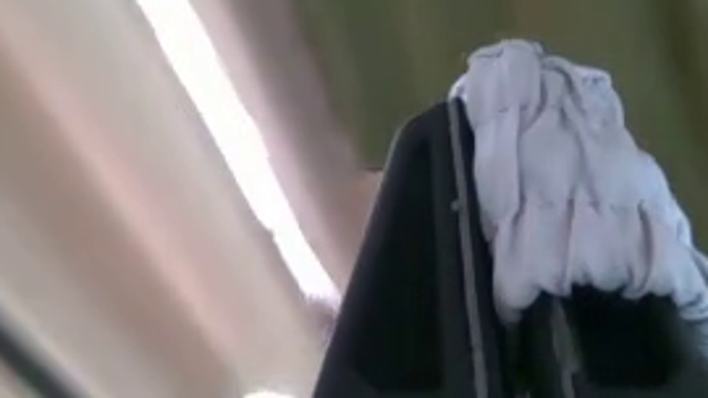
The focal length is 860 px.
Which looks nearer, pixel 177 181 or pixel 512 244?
pixel 512 244

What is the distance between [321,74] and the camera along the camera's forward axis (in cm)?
60.5

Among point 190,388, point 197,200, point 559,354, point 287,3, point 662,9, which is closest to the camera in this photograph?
point 559,354

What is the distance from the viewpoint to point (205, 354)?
0.93 metres

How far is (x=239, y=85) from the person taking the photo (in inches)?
24.27

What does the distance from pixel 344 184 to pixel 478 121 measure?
605 mm

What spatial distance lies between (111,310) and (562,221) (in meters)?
0.76

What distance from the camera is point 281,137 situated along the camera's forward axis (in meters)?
0.66

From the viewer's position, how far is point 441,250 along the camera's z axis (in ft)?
0.32

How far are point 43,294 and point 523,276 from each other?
0.71m

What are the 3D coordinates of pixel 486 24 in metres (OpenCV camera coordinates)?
(0.075, -0.098, 0.475)

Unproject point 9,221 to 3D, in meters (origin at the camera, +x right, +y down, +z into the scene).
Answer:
(-0.267, 0.016, 0.688)

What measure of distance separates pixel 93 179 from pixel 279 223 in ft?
0.52

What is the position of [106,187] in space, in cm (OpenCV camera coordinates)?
(-20.8, -1.1, 73.9)

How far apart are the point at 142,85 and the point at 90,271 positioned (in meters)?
0.22

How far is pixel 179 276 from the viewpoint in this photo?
2.733 feet

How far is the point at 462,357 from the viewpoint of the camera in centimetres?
8.6

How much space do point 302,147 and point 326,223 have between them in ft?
0.31

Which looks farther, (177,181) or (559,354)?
(177,181)

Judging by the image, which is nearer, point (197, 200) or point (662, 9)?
point (662, 9)

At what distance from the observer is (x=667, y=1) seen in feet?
1.19

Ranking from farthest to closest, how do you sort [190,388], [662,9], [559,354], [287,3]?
1. [190,388]
2. [287,3]
3. [662,9]
4. [559,354]

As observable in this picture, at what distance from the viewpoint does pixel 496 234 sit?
3.93 inches
